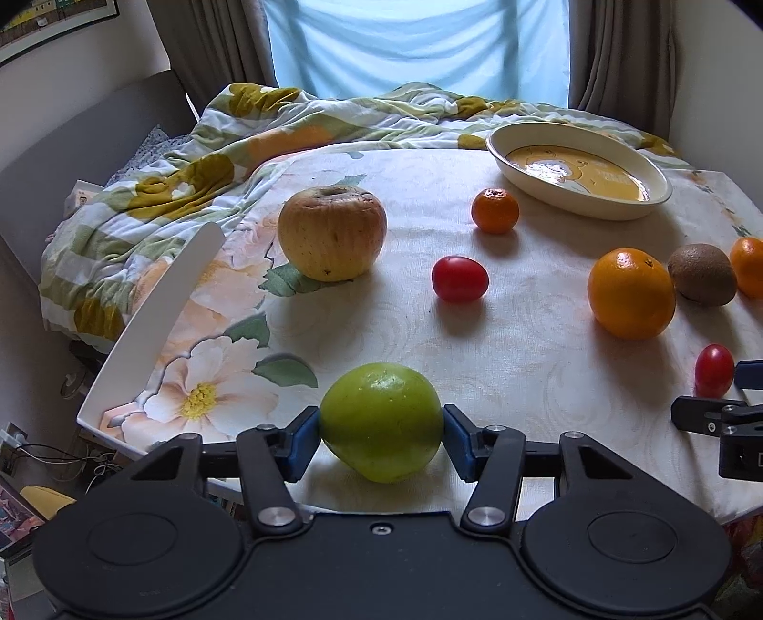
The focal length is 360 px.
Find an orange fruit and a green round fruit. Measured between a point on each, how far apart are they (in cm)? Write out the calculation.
Orange fruit: at (632, 295), depth ~ 15.6 cm
Green round fruit: at (380, 414), depth ~ 11.9 cm
Difference across the image ~ 14.3 cm
Depth difference = 15.6 - 11.9 = 3.7 cm
Distance = sqrt(difference across the image**2 + depth difference**2) = sqrt(14.3**2 + 3.7**2) = 14.8 cm
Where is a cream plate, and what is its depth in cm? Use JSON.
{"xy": [578, 170], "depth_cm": 30.5}
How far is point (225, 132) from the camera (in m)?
0.889
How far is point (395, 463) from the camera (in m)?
0.122
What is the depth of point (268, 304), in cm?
23.6
